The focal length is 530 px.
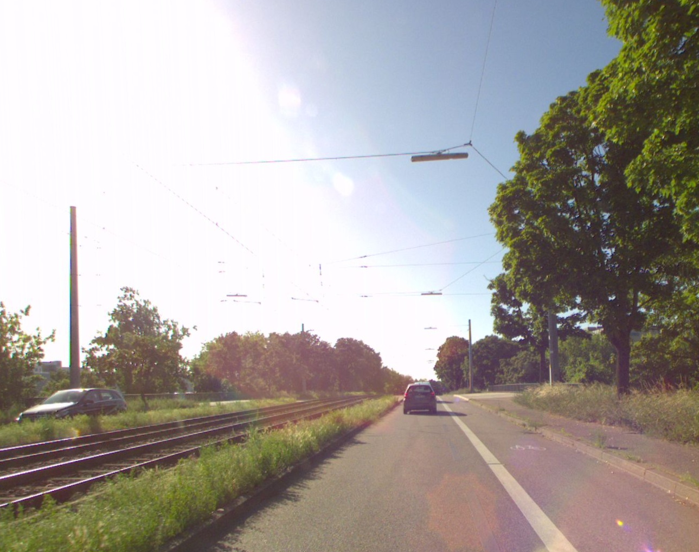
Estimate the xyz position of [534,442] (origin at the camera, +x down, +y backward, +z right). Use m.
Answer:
(3.99, -12.01, 4.58)

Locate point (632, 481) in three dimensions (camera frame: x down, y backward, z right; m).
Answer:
(3.00, -7.05, 4.29)

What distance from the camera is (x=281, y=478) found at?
25.4ft

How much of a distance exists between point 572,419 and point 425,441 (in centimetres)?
672

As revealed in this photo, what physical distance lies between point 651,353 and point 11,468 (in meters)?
23.9

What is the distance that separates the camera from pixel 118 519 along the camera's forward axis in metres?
4.39

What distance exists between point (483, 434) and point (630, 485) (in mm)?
7634

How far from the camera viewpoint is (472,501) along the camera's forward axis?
6.04m

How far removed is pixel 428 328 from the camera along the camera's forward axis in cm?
6478

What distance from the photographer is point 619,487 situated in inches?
261

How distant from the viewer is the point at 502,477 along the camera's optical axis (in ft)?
24.8

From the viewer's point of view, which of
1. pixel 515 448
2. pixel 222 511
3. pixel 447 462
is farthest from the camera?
pixel 515 448

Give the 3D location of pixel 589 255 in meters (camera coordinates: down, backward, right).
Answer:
(-0.63, -14.56, 6.91)

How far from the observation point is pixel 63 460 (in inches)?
417

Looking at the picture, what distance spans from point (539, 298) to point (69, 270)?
80.7ft

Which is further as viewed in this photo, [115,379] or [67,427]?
[115,379]

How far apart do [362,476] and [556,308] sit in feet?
47.6

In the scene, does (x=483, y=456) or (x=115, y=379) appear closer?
(x=483, y=456)

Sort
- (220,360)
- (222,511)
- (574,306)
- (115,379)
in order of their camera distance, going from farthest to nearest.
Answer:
(115,379)
(220,360)
(574,306)
(222,511)

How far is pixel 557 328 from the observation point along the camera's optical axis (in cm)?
2610

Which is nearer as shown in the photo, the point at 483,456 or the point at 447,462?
the point at 447,462

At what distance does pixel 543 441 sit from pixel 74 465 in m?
10.1

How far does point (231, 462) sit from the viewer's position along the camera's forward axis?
783cm
